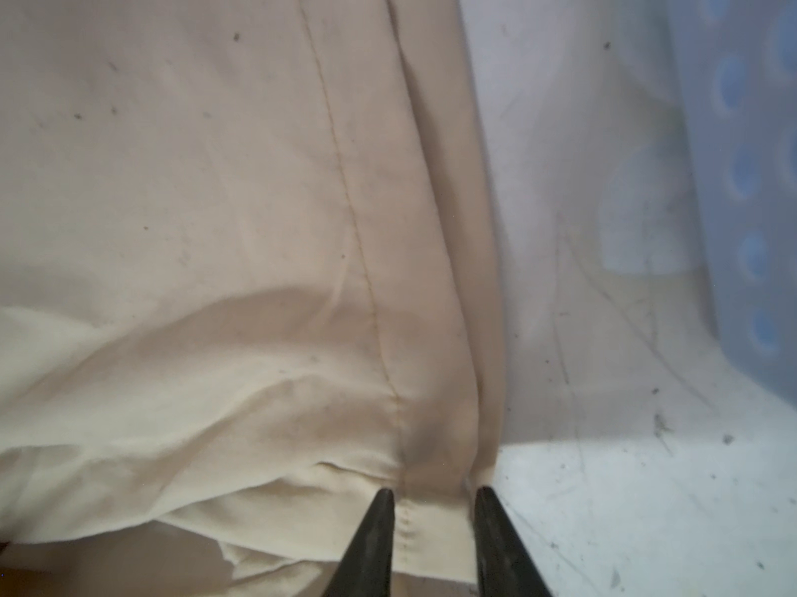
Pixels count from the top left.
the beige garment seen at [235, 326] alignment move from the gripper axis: left by 0.060 metres; up by 0.038 metres
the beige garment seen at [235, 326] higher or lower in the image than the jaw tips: higher
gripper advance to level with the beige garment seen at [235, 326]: 0.030 metres
